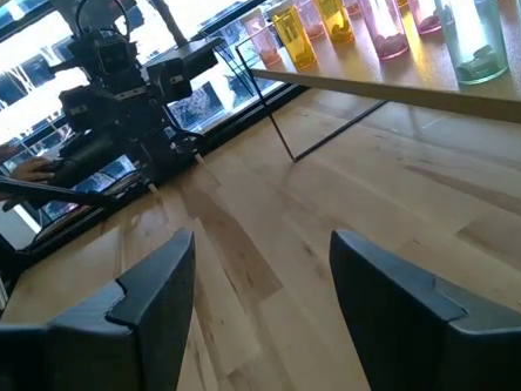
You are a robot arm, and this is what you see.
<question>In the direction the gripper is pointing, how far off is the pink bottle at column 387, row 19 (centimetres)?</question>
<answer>18.4 centimeters</answer>
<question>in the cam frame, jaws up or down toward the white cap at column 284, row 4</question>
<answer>Up</answer>
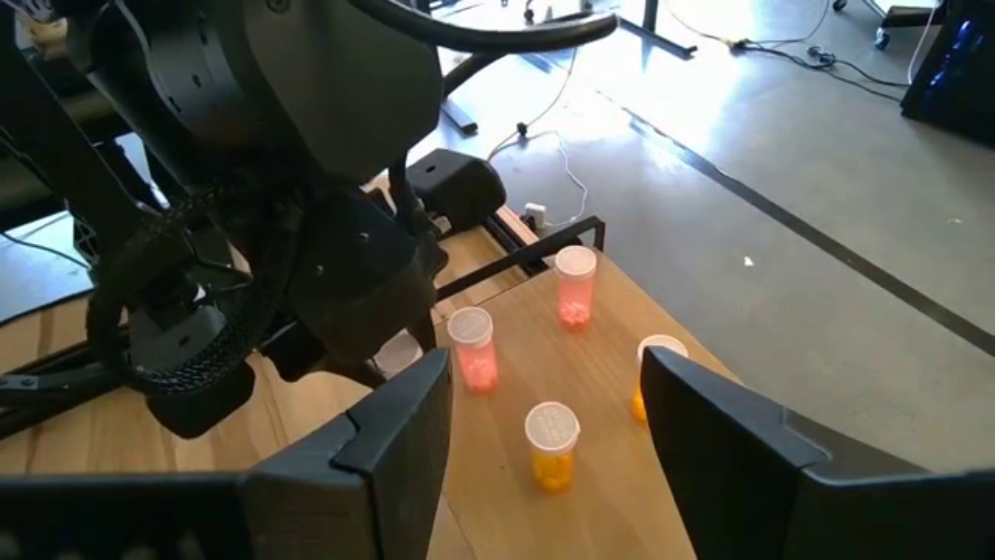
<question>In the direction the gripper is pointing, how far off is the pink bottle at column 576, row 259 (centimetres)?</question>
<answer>21.4 centimeters</answer>
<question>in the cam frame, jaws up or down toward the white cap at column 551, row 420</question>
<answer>Down</answer>
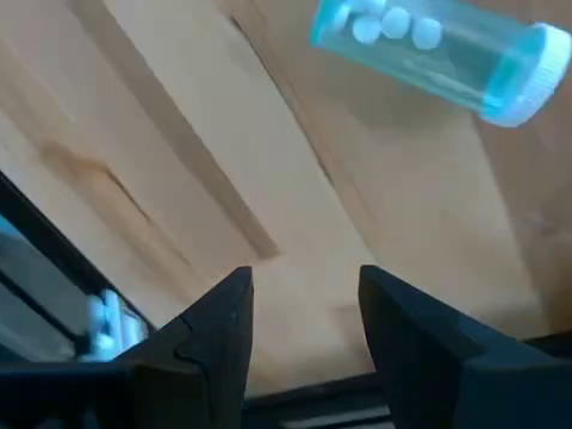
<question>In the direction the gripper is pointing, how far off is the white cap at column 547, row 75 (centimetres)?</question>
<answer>0.8 centimeters</answer>
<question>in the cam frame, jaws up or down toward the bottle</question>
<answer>Up</answer>
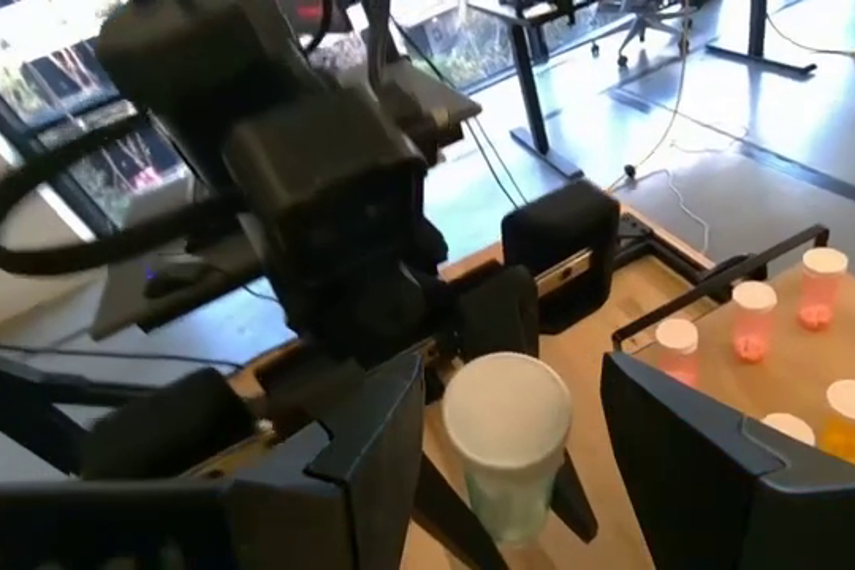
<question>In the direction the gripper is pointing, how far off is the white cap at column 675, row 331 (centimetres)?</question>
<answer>21.4 centimeters</answer>
